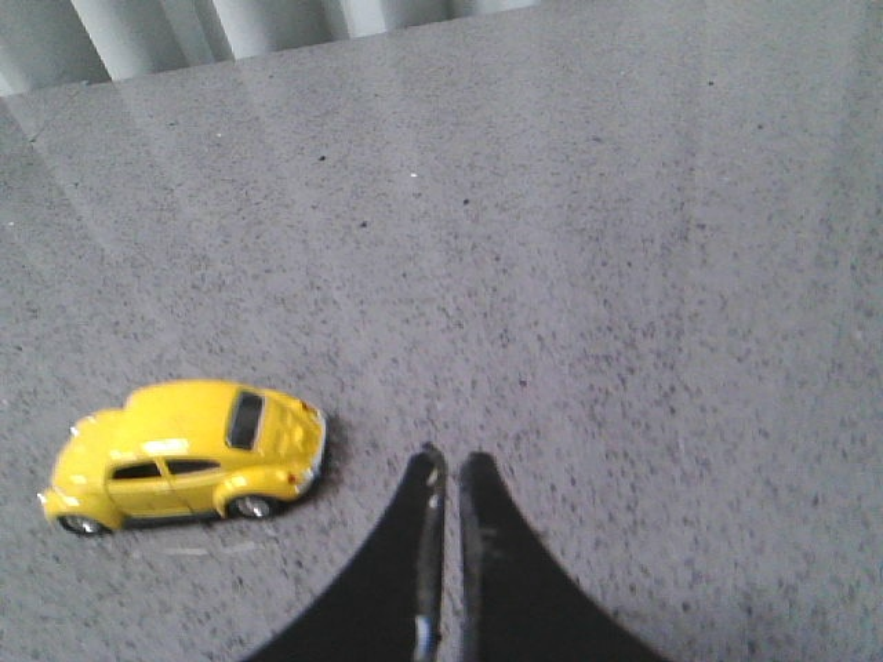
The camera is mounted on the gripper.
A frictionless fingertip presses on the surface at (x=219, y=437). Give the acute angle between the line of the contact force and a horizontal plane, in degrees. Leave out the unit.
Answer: 67
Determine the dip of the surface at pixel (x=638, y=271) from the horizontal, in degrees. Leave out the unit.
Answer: 0
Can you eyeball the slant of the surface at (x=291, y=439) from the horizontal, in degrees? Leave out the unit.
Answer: 43
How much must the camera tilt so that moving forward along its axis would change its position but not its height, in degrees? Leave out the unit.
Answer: 43
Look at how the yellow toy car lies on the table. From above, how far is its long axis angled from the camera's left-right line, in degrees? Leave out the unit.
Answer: 3
